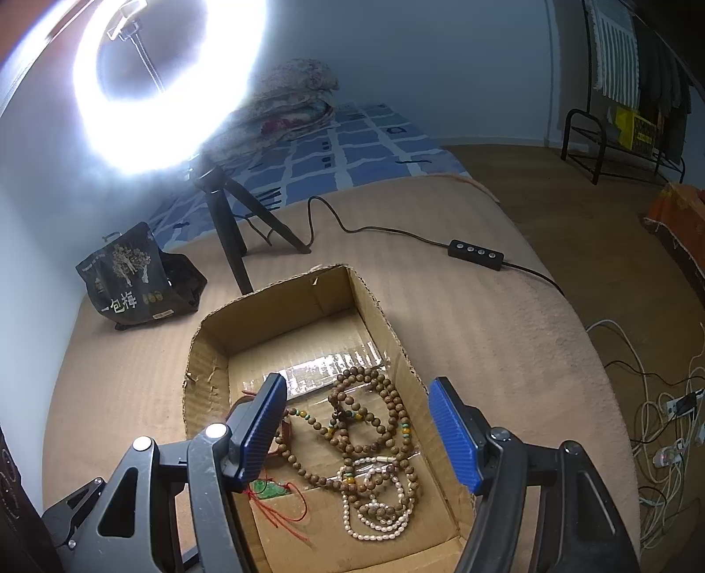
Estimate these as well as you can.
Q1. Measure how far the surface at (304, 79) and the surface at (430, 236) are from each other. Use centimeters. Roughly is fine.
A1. ~80 centimeters.

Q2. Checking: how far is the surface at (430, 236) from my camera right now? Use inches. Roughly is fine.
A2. ~14 inches.

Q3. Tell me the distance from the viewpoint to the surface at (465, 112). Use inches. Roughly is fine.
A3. ~47 inches.

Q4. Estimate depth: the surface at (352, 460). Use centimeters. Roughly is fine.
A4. ~19 centimeters.

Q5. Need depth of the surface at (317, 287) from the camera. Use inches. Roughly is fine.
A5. ~10 inches.

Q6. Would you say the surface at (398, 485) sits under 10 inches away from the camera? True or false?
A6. True.

